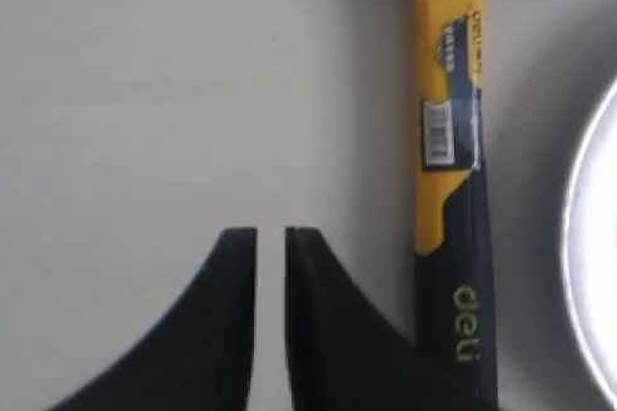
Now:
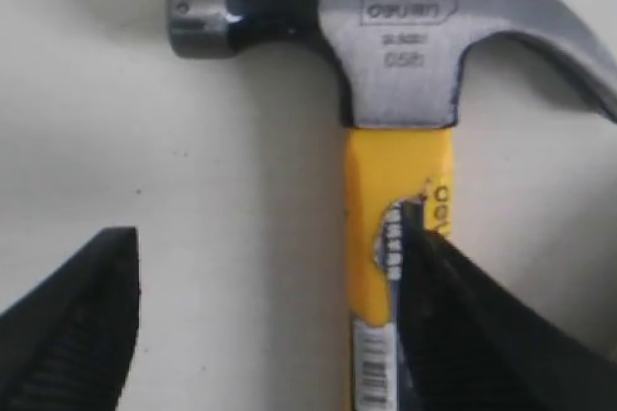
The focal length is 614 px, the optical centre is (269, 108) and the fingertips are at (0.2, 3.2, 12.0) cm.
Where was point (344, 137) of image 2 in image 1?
out of view
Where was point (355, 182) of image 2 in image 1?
[425, 9]
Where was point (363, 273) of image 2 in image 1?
[430, 69]
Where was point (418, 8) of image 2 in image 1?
out of view
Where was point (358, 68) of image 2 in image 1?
out of view
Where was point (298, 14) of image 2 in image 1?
out of view
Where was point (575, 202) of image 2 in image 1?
[552, 39]
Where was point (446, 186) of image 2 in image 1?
[479, 11]
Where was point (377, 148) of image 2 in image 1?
out of view
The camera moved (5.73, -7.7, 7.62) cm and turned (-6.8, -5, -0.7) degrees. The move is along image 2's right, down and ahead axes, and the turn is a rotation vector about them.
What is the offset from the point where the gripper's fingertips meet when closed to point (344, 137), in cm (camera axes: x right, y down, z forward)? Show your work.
Same point in image 1: out of view, so can't triangulate
Depth ≈ 13.8 cm
Right of the camera = (x − centre x) × depth ÷ focal length = (344 − 269) × 13.8 ÷ 614 = 1.7 cm
Down from the camera = (y − centre y) × depth ÷ focal length = (137 − 108) × 13.8 ÷ 614 = 0.7 cm
From the fingertips = (right, down, depth) − fingertips = (1.7, 0.7, 13.8) − (0.2, 3.2, 12.0) = (1.5, -2.5, 1.8) cm
Would closing now pinch that exact spot? no
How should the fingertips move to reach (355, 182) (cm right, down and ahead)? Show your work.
Same point in image 1: (425, 9)
Lens distortion: small
Without the rotation = (425, 9) rotated by (6.8, 5, 0.7) degrees = (490, -69)
Shift in y = -69 − 182 = -251 px
Pixels from centre = -69 − 108 = -177 px
Depth = (focal length × move down − pixels from centre × move ahead) ÷ shift = (614 × (-7.7) − (-177) × 7.62) ÷ (-251) = (-4727.8 − (-1348.74)) ÷ (-251) = -3379.06 ÷ (-251) = 13.5 cm
Right of the camera = (x − centre x) × depth ÷ focal length = (355 − 269) × 13.5 ÷ 614 = 1.9 cm
Down from the camera = (y − centre y) × depth ÷ focal length = (182 − 108) × 13.5 ÷ 614 = 1.6 cm
From the fingertips = (right, down, depth) − fingertips = (1.9, 1.6, 13.5) − (0.2, 3.2, 12.0) = (1.7, -1.6, 1.5) cm
Would closing now pinch that exact spot? no
